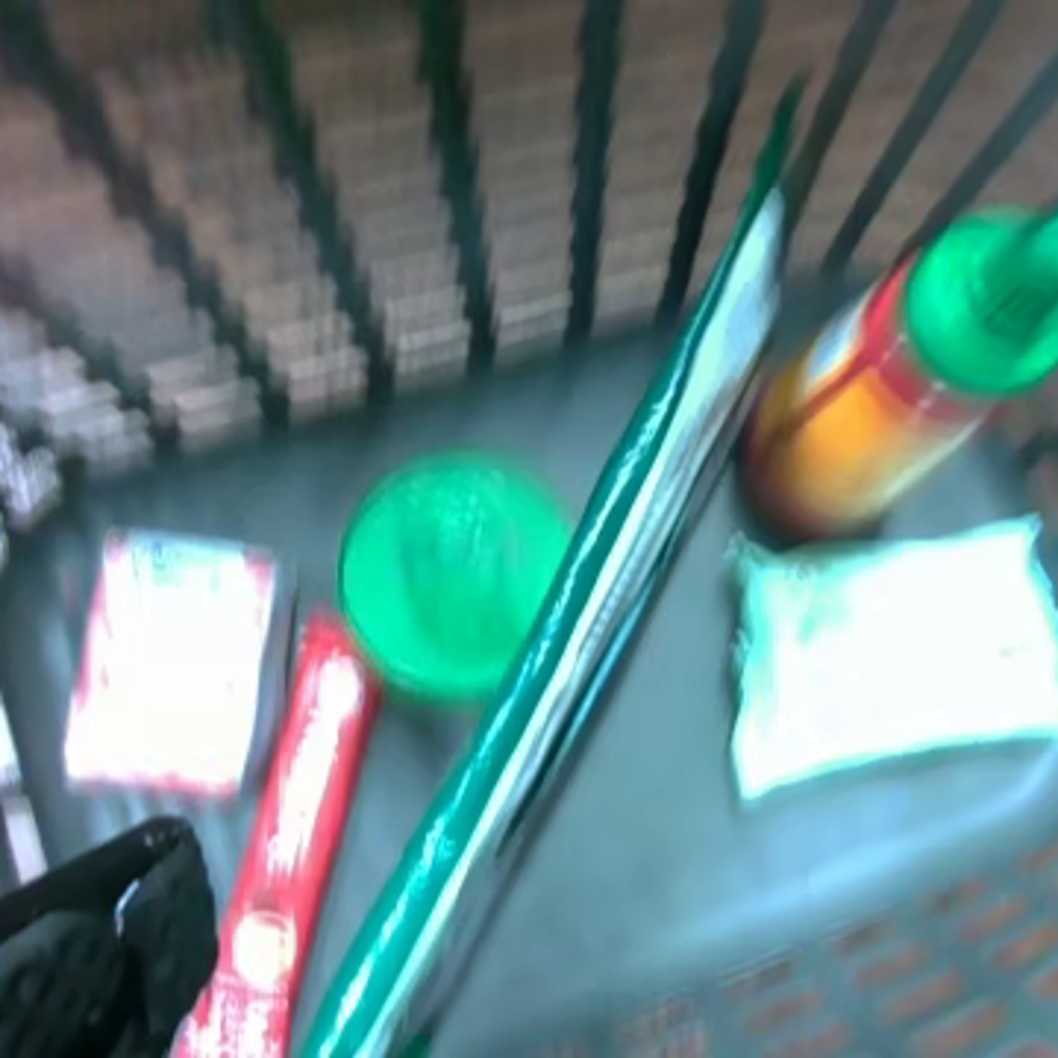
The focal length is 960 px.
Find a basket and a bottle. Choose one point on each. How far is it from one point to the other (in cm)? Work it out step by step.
Basket: at (180, 254), depth ≈ 23.3 cm
Bottle: at (971, 321), depth ≈ 21.3 cm
Gap in the image plane ≈ 18.9 cm
Depth gap = 23.3 - 21.3 = 2.0 cm
Distance = sqrt(gap in the image plane^2 + depth gap^2) = sqrt(18.9^2 + 2.0^2) = 19.0 cm
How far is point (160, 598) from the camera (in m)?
0.299
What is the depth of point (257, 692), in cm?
30.2
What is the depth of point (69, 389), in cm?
27.1
